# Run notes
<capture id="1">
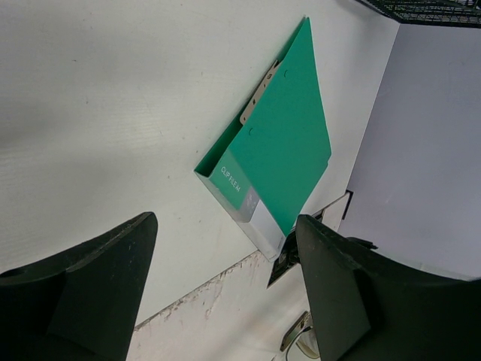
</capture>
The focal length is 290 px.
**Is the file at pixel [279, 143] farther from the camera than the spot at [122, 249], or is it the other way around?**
the file at pixel [279, 143]

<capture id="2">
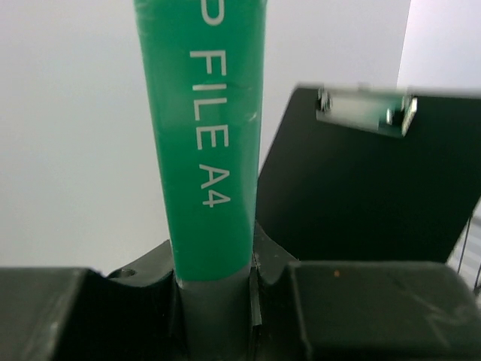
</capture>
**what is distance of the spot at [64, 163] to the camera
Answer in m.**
~0.353 m

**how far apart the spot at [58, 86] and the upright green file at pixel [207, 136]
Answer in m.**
~0.339 m

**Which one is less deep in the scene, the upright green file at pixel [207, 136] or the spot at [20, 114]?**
the upright green file at pixel [207, 136]

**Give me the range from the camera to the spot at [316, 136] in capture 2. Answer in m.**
~0.249 m

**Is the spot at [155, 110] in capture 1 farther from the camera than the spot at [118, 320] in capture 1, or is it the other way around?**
the spot at [155, 110] in capture 1

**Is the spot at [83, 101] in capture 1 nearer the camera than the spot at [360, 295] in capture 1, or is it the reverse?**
the spot at [360, 295] in capture 1

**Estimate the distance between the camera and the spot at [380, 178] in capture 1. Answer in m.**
~0.795 m

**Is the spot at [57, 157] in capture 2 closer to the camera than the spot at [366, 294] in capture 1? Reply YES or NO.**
NO

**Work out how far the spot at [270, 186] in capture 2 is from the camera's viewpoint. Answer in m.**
~0.291 m

